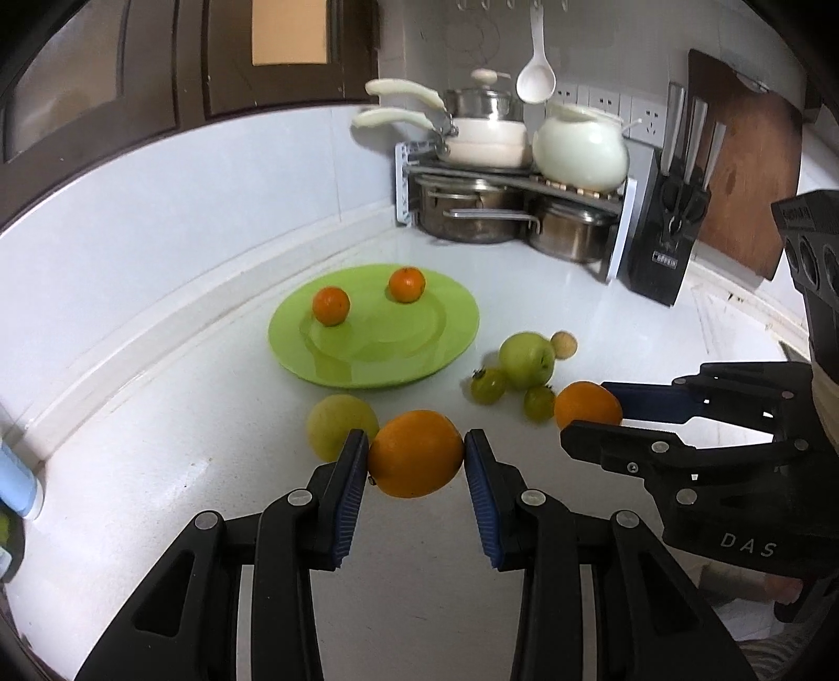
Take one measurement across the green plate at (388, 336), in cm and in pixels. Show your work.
Actual span ≈ 21.6 cm
Edges: (268, 334), (479, 318)
Span in the image = √((479 - 268)² + (334 - 318)²) = 212 px
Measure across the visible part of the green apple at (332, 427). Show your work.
Actual span ≈ 4.8 cm
Edges: (307, 440), (372, 408)
Span in the image = √((372 - 307)² + (440 - 408)²) = 72 px
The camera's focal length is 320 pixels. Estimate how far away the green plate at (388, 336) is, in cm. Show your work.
Depth = focal length · actual span / span in the image = 320 · 21.6 / 212 = 32.6 cm
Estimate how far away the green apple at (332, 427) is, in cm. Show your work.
Depth = focal length · actual span / span in the image = 320 · 4.8 / 72 = 21.3 cm
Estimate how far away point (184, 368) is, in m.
0.29
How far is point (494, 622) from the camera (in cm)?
13.3
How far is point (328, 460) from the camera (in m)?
0.20
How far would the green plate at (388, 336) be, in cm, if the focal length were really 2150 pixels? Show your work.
Depth = focal length · actual span / span in the image = 2150 · 21.6 / 212 = 219.1 cm
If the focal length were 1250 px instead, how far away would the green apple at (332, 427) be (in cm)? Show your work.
Depth = focal length · actual span / span in the image = 1250 · 4.8 / 72 = 83.3 cm
